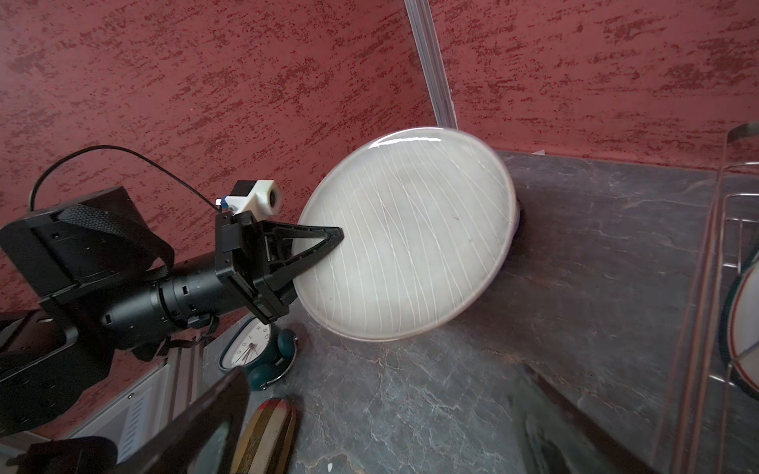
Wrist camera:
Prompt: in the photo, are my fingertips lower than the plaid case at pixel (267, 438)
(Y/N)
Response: N

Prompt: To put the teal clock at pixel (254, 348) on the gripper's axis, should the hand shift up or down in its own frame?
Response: down

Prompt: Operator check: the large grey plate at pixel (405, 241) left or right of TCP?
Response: right

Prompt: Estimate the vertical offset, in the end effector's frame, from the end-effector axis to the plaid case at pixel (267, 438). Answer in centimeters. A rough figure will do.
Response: down: 23

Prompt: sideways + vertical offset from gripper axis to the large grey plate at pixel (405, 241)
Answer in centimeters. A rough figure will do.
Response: right: 3 and down: 3

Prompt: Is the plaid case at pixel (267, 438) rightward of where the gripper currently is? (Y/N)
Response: N

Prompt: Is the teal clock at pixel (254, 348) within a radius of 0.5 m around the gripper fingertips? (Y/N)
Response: Y

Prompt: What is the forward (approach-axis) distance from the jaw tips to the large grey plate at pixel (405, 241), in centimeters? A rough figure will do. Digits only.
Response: 15

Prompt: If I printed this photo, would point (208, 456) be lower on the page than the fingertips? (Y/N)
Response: Y

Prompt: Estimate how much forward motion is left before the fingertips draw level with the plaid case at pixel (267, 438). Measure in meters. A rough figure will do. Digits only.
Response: 0.10

